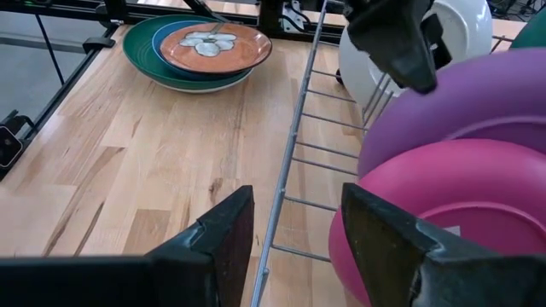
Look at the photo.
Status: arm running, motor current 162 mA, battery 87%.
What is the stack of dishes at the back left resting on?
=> The stack of dishes is resting on the wooden tabletop.
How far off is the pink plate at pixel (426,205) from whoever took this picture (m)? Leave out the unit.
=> 0.187
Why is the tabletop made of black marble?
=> It isn't; it's light wood.
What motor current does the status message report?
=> The reported motor current is 162 mA.
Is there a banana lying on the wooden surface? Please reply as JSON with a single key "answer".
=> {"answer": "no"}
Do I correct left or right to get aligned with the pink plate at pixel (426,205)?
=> right
